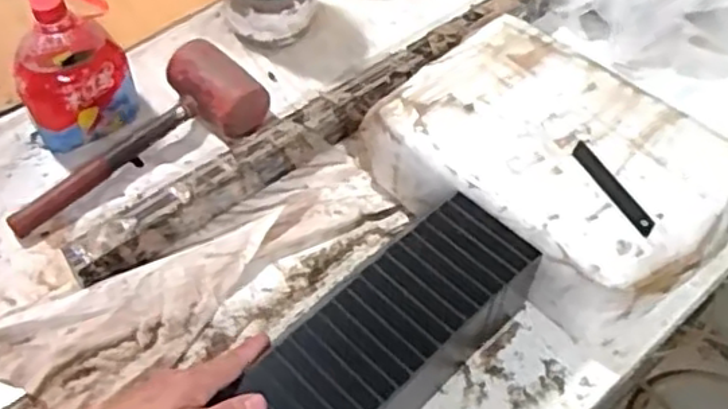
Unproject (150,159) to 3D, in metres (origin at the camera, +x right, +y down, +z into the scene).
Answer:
(-0.215, -0.045, 0.788)

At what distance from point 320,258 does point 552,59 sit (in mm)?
282

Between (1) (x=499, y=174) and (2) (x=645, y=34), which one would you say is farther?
(2) (x=645, y=34)

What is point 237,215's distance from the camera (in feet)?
2.499

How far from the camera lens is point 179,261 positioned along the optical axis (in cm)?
71.2

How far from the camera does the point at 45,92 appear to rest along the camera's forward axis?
73.3cm

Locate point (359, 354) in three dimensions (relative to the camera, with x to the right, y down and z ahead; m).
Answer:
(-0.004, 0.109, 0.587)

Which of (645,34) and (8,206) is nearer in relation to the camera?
(8,206)

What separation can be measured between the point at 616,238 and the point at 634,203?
4.0cm

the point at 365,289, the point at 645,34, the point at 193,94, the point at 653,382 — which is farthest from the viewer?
the point at 653,382

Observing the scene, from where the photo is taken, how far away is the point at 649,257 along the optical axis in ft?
2.067

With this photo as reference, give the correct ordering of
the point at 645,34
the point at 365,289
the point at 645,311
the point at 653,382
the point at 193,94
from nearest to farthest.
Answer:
the point at 365,289, the point at 645,311, the point at 193,94, the point at 645,34, the point at 653,382

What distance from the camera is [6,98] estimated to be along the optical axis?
0.823 meters

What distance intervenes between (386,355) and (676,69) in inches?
20.37

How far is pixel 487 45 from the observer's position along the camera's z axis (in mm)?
755

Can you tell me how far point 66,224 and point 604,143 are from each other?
0.494m

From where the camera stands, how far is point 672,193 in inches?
25.93

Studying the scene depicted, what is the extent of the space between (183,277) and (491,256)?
0.886 ft

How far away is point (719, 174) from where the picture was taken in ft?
2.197

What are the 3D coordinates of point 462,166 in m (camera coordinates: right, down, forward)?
(0.082, -0.033, 0.681)

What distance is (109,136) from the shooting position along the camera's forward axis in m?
0.810

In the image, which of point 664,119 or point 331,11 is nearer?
point 664,119

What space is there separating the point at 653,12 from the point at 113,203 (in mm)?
606
